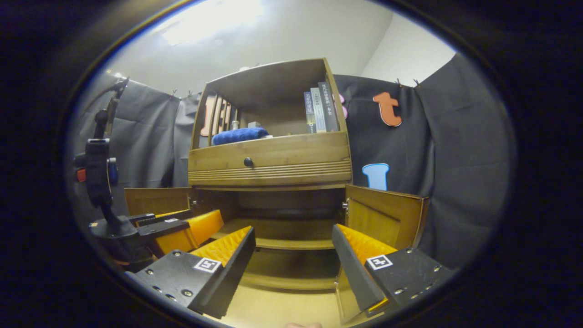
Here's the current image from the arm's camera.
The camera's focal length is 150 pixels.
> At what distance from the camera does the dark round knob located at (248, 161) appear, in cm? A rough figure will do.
39
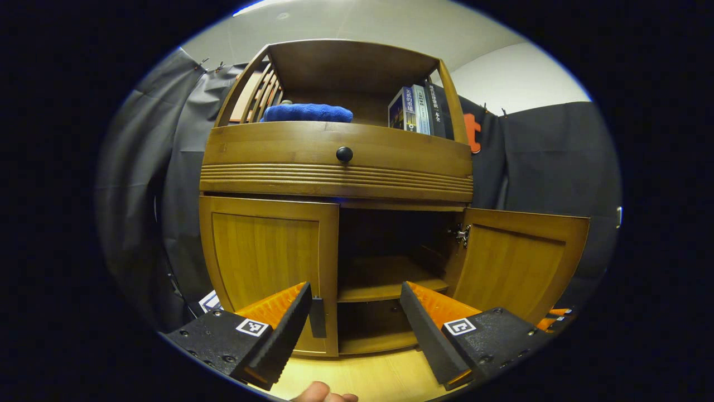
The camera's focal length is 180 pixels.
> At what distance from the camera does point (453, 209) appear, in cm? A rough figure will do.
31
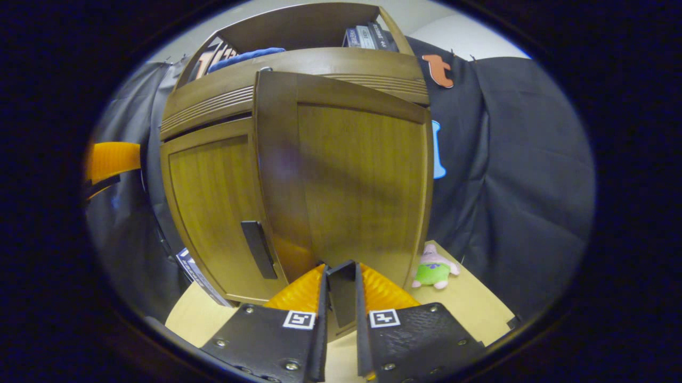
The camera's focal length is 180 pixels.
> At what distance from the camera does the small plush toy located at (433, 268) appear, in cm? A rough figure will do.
46
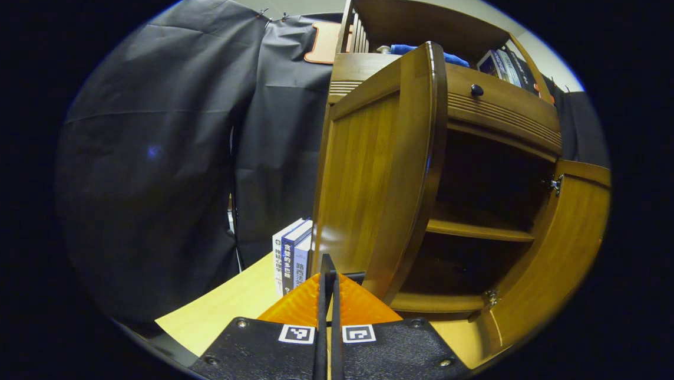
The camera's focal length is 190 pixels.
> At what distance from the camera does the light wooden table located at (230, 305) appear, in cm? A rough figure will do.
39
